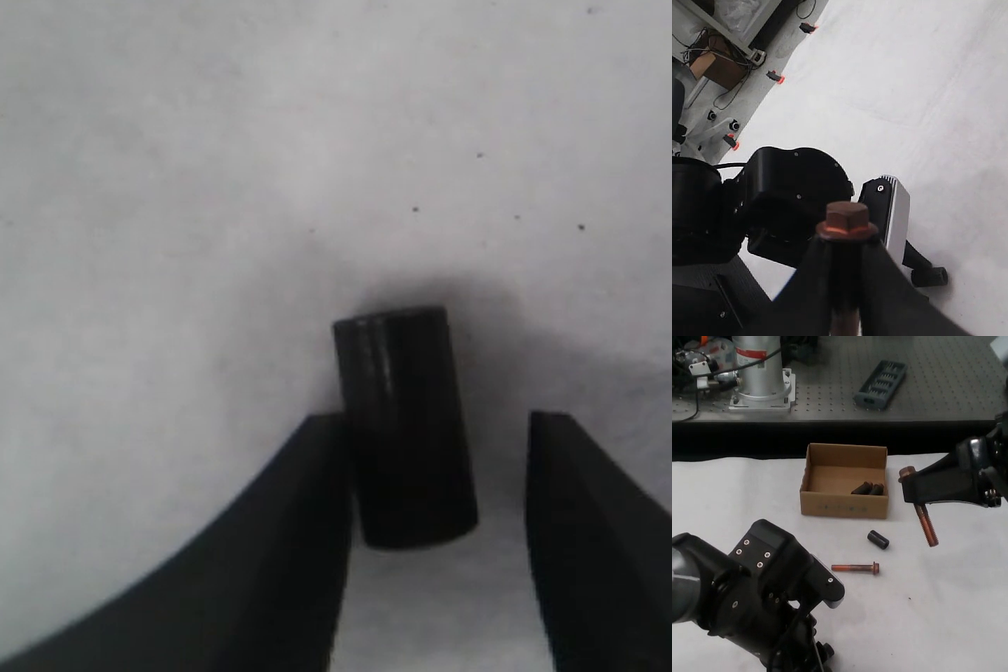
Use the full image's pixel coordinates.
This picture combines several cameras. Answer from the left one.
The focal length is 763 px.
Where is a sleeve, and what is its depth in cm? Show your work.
Pixel: (404, 424)
Edges: (388, 313), (424, 546)
Span in pixels = sqrt((424 - 388)^2 + (546 - 313)^2) = 236 px
Physical span ≈ 3.4 cm
Distance = focal length * physical span / span in pixels = 763 * 3.4 / 236 = 11.0 cm
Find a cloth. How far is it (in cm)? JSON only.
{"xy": [629, 115], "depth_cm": 13.2}
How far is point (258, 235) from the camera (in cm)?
12.5
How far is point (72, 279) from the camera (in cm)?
12.1
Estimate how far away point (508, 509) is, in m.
0.128
